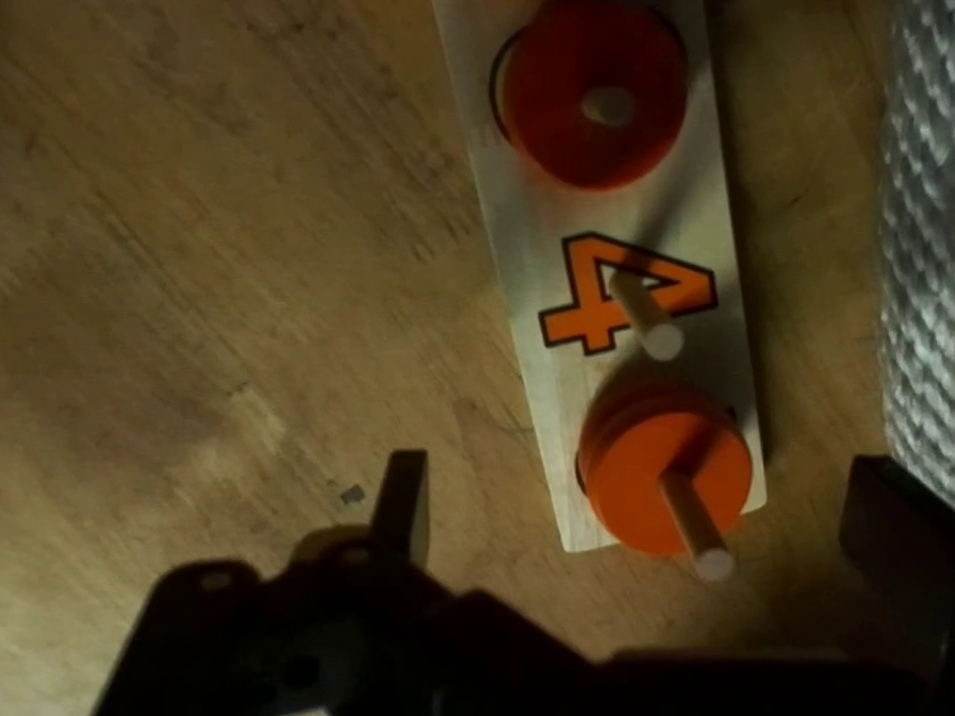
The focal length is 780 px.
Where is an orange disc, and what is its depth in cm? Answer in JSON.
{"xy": [596, 46], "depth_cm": 14.6}
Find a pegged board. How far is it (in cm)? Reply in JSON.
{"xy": [647, 227], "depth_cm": 16.9}
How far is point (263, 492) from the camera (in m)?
0.201
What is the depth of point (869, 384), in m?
0.198
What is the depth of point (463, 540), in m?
0.208
